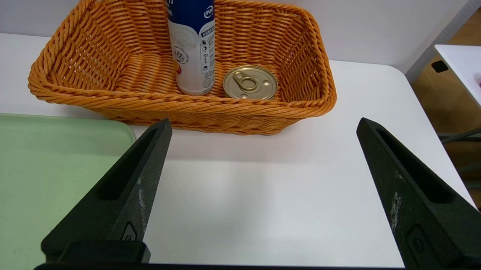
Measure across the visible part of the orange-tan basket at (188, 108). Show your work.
True size ≈ 29.9 cm
Edges: (40, 54), (331, 73)
Size in the image = sqrt((331 - 40)^2 + (73 - 54)^2) = 292 px
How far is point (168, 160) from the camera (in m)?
0.294
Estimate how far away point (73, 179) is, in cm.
26.5
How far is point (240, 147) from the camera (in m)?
0.315
